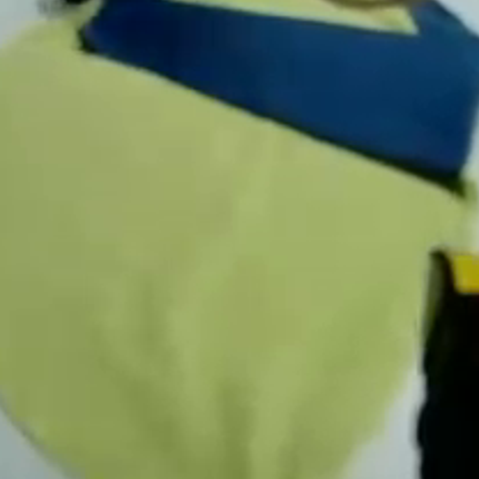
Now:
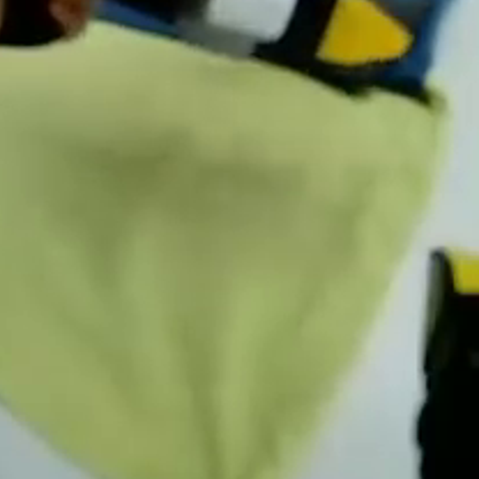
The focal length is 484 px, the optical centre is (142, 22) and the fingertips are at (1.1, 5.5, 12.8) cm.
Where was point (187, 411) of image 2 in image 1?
[217, 458]
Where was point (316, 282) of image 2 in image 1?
[346, 348]
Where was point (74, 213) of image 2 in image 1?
[109, 257]
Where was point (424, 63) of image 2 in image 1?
[461, 153]
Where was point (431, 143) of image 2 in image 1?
[463, 232]
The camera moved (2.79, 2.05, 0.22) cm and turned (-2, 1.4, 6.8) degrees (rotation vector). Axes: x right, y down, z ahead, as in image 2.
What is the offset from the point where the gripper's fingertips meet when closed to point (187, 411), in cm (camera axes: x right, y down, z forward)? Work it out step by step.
Same point in image 1: (217, 458)
Lens distortion: too large to triangulate
Estimated depth ~ 13.6 cm
Right of the camera ~ 1.7 cm
Down from the camera ~ 14.4 cm
From the fingertips = (right, down, depth) - fingertips = (1.7, 14.4, 13.6) - (1.1, 5.5, 12.8) = (0.6, 8.9, 0.8) cm
Between the fingers? no
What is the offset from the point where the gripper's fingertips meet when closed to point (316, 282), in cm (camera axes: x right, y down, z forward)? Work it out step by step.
Same point in image 1: (346, 348)
Lens distortion: too large to triangulate
Estimated depth ~ 16.9 cm
Right of the camera ~ 7.2 cm
Down from the camera ~ 10.7 cm
From the fingertips = (right, down, depth) - fingertips = (7.2, 10.7, 16.9) - (1.1, 5.5, 12.8) = (6.1, 5.2, 4.1) cm
Between the fingers? no
